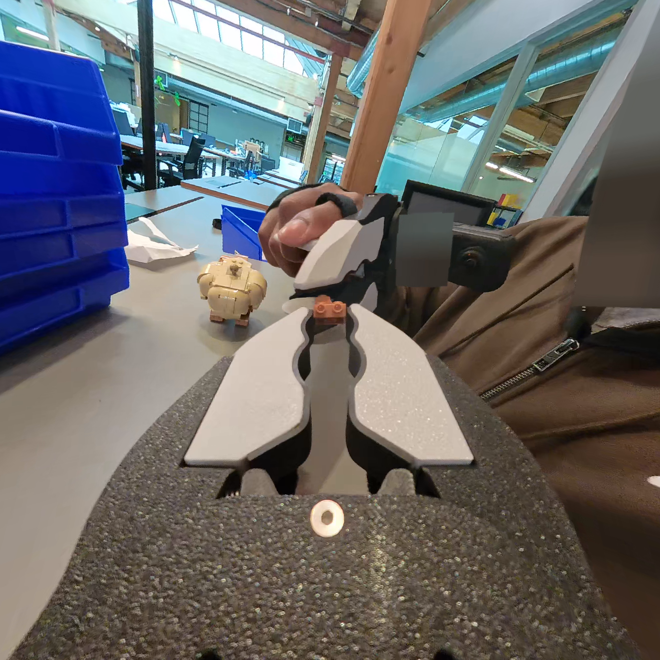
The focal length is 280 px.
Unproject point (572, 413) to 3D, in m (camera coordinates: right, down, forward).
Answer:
(0.172, 0.059, 0.197)

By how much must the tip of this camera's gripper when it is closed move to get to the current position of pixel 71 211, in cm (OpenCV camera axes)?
(-21.3, -8.9, 8.5)

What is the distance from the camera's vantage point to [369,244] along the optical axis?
0.580 ft

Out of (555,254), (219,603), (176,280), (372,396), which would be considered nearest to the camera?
(219,603)

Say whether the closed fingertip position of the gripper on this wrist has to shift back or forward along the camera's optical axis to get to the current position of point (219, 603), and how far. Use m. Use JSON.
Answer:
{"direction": "back", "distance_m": 0.103}

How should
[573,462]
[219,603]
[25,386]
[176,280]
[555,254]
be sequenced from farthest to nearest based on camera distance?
[176,280] → [555,254] → [25,386] → [573,462] → [219,603]

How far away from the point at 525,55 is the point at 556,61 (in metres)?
0.775

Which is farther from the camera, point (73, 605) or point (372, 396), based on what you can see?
point (372, 396)

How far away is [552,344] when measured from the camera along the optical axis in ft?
0.780

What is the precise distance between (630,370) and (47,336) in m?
0.485

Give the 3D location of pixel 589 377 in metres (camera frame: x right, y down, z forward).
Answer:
(0.194, 0.036, 0.207)

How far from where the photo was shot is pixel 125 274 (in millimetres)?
310

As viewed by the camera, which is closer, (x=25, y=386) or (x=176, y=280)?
(x=25, y=386)

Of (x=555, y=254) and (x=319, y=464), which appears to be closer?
(x=319, y=464)

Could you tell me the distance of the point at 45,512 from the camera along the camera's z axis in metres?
0.153

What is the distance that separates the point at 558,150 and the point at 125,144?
419.7cm

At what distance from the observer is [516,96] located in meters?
2.345

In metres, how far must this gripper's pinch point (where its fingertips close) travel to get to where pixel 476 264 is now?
0.135

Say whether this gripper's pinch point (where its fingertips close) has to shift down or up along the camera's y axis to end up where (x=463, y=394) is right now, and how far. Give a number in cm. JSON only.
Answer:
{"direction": "down", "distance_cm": 2.8}

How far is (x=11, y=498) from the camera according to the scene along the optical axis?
15.5 centimetres

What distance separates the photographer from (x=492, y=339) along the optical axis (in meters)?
0.271

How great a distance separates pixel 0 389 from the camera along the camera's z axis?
20.6 centimetres

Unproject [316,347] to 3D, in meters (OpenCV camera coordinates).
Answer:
(-0.018, 0.023, 0.376)

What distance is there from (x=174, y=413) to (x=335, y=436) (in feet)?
0.664

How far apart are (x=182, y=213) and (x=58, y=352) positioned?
98.7cm

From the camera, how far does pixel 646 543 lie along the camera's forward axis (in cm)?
14.6
